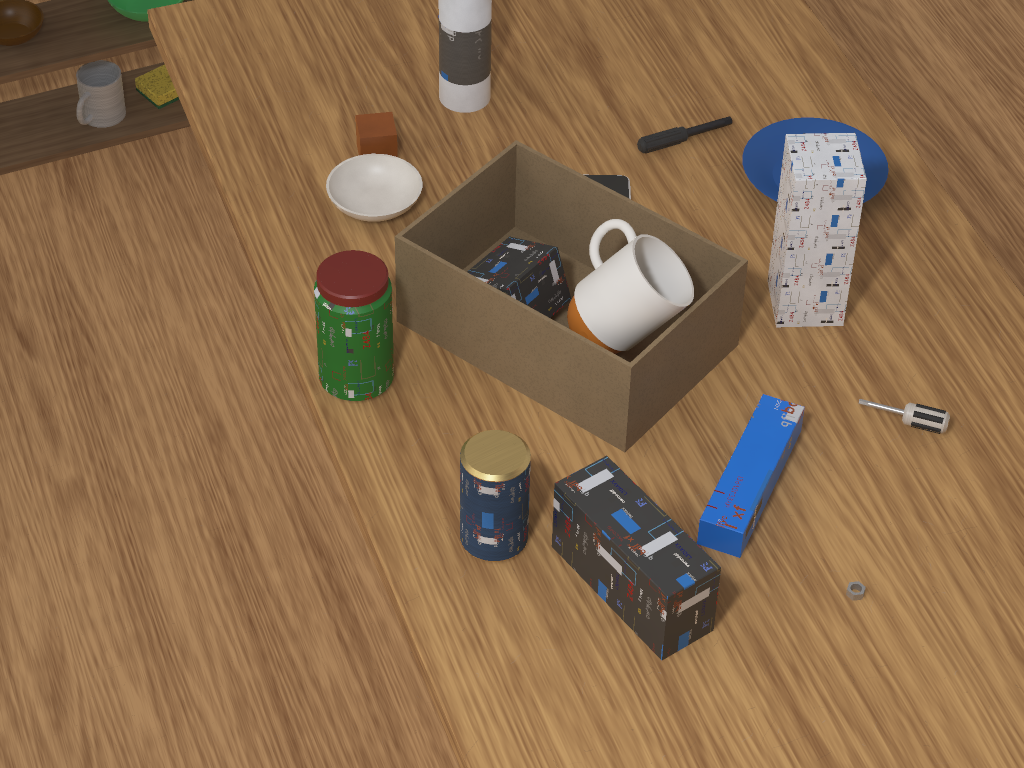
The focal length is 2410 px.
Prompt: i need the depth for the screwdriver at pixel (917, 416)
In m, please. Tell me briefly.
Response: Approximately 2.43 m.

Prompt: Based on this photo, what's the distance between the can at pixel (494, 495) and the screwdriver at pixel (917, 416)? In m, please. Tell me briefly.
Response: Roughly 0.47 m in a straight line.

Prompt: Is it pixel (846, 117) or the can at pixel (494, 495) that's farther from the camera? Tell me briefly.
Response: Pixel (846, 117), by depth.

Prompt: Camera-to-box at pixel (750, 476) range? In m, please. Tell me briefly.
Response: Roughly 2.35 m.

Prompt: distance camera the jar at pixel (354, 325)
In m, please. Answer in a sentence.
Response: That's 2.38 m.

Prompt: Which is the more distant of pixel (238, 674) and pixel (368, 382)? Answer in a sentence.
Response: Pixel (238, 674) is the farther one.

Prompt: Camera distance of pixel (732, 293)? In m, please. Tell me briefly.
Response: Somewhere near 2.45 m.

